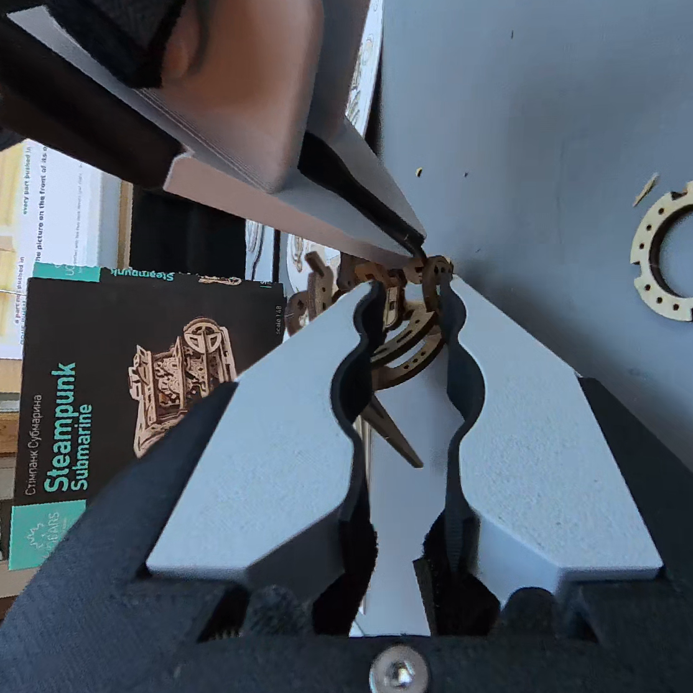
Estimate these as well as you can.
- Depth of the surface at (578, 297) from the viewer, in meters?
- ~0.113 m
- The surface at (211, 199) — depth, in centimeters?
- ~12.6 cm
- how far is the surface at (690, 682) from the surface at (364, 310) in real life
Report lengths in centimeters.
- ~8.7 cm
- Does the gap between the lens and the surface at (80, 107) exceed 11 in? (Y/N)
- N
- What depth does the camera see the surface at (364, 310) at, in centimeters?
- ~11.8 cm
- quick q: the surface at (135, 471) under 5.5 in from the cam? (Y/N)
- Y
